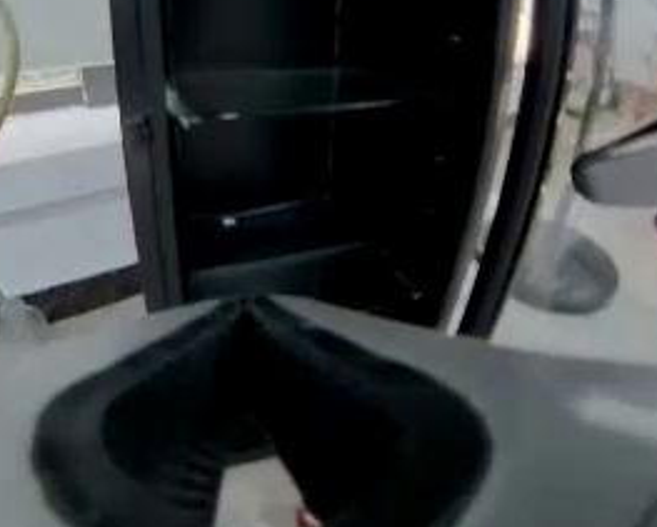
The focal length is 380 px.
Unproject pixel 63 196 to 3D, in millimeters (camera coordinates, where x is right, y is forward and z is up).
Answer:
(-473, 575, 91)

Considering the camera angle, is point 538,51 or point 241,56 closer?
point 538,51

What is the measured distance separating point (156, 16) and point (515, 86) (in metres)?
0.343

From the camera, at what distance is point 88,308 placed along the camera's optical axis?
758mm

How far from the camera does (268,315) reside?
0.350 ft

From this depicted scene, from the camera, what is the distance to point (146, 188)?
239 mm

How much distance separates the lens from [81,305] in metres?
0.742

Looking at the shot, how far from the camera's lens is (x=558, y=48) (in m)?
0.283

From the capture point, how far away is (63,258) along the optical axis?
663 millimetres

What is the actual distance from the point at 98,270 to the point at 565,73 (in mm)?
847

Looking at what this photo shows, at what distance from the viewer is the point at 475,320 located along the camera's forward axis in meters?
0.447

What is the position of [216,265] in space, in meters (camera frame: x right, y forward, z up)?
(-0.160, 0.550, -0.009)

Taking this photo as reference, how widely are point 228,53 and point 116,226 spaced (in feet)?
1.446

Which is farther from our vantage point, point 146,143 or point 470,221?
point 470,221

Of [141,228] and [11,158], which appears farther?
[11,158]

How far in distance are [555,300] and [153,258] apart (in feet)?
3.060

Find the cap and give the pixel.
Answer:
[308, 518]

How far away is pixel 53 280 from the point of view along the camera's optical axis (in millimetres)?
676
